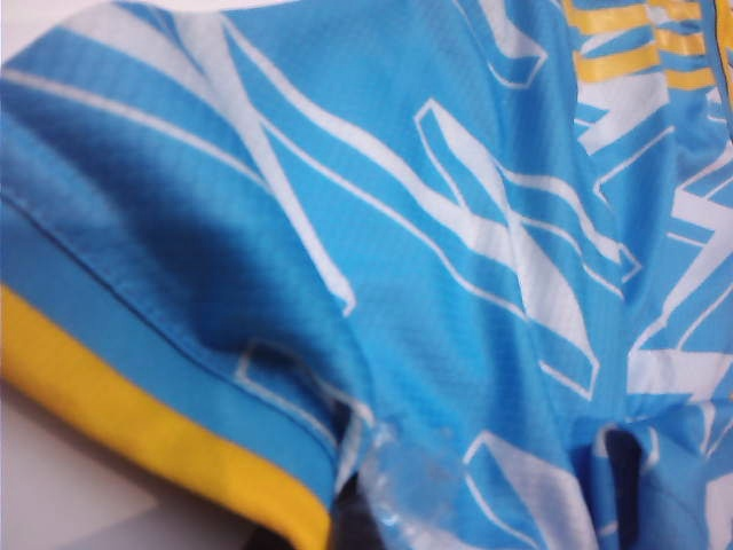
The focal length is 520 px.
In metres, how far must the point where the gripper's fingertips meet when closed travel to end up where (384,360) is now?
0.037

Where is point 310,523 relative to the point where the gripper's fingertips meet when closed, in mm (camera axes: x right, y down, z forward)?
(-1, 2, -10)

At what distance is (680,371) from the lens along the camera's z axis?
0.636 feet

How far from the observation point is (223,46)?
0.124m

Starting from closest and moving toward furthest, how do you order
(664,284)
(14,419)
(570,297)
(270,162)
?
(14,419)
(270,162)
(570,297)
(664,284)

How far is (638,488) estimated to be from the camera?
0.137 meters

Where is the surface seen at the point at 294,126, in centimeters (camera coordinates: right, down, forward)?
(-2.0, -3.7, 12.8)

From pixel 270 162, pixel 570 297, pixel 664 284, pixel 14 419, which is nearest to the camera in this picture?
pixel 14 419

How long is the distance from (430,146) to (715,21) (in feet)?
0.819

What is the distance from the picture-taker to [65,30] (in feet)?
0.313

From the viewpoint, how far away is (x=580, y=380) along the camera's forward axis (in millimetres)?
156

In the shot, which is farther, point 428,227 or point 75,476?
point 428,227

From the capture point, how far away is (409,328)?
0.431 feet

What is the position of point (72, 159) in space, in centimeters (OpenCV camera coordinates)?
(-5.6, -2.2, 9.6)

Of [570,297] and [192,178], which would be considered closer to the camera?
[192,178]

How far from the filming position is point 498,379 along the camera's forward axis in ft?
0.463

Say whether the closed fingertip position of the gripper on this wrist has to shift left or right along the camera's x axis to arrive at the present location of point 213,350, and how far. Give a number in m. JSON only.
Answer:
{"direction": "left", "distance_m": 0.024}

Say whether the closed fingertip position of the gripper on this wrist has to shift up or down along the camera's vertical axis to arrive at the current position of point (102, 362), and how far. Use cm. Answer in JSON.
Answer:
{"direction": "up", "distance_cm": 2.2}

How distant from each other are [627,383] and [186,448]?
14.3 centimetres

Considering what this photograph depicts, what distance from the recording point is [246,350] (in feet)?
0.353

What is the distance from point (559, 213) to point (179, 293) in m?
0.118

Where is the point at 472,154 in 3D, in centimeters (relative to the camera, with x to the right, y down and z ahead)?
(2.9, -3.7, 15.7)

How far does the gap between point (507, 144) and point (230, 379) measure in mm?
118

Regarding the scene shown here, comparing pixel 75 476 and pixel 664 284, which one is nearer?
pixel 75 476

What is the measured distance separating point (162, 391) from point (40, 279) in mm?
29

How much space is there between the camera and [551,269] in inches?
6.32
